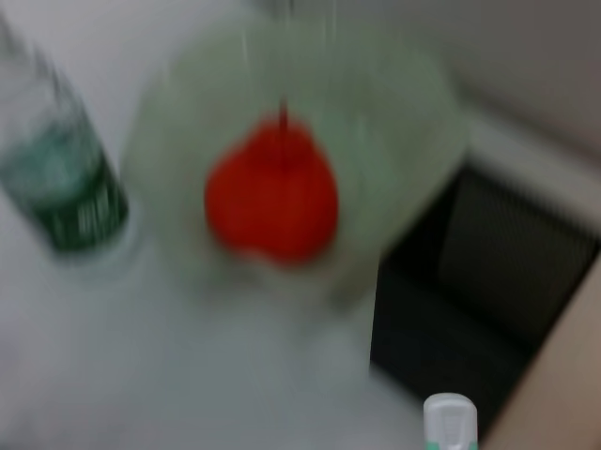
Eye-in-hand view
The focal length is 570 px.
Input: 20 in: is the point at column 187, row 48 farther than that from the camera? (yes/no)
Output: no
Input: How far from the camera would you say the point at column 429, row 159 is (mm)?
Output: 379 mm
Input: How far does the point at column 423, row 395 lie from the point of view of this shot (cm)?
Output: 30.3 cm
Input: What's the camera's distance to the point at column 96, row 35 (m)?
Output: 0.518 m
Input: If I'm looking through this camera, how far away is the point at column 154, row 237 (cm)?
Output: 39.4 cm
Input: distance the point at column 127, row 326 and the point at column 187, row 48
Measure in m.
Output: 0.193 m
